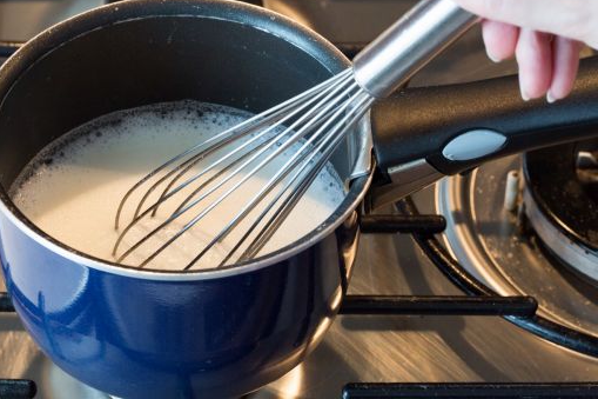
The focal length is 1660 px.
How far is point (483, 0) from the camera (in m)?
0.564
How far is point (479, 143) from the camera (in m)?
0.646
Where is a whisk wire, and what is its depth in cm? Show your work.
Location: (242, 163)
Edges: (118, 259), (367, 92)
Span in the image = √((367 - 118)² + (259 - 92)²) = 300 px
True span ≈ 11.8 cm
Depth = focal length · true span / span in the image = 1660 · 11.8 / 300 = 65.3 cm
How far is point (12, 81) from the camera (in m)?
0.637
